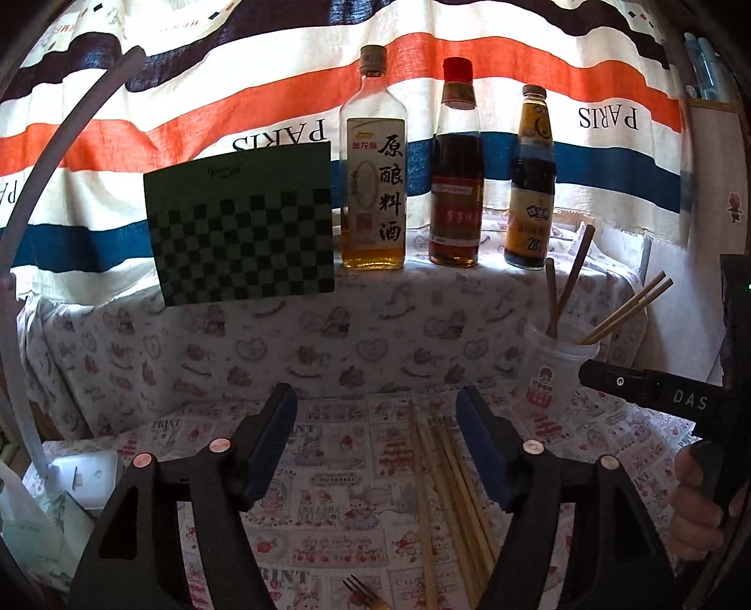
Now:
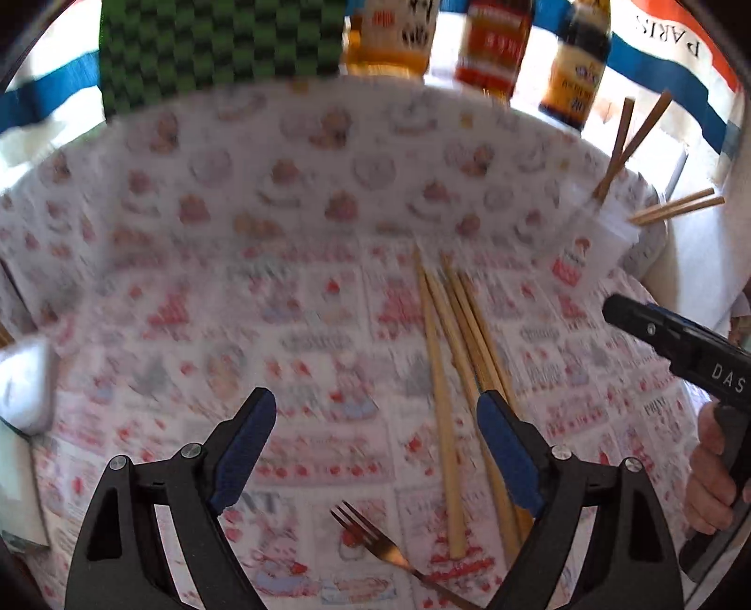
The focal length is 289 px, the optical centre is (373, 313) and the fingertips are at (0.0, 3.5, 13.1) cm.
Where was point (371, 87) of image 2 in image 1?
[360, 291]
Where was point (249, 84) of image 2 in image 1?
[273, 297]
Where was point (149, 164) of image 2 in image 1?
[202, 342]
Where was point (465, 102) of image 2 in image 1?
[434, 285]
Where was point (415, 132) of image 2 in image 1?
[398, 316]
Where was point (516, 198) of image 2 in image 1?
[491, 343]
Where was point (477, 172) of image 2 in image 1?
[454, 335]
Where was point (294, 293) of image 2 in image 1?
[319, 444]
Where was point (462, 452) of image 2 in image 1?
[438, 547]
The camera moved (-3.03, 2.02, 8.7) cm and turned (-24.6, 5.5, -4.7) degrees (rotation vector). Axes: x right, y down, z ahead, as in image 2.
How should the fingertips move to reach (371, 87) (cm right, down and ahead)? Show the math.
In image 1: (360, 291)
Lens distortion: too large to triangulate
Estimated depth ≈ 16.0 cm
Right of the camera ≈ -0.2 cm
Down from the camera ≈ -16.2 cm
Offset = (right, down, depth) - fingertips = (-0.2, -16.2, 16.0) - (0.0, 3.5, 13.1) = (-0.2, -19.7, 2.9) cm
If I closed now, would that point be between the fingertips? no
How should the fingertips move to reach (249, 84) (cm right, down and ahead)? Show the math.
In image 1: (273, 297)
Lens distortion: too large to triangulate
Estimated depth ≈ 13.7 cm
Right of the camera ≈ -8.5 cm
Down from the camera ≈ -15.6 cm
Offset = (right, down, depth) - fingertips = (-8.5, -15.6, 13.7) - (0.0, 3.5, 13.1) = (-8.5, -19.1, 0.6) cm
If I closed now, would that point be between the fingertips? no
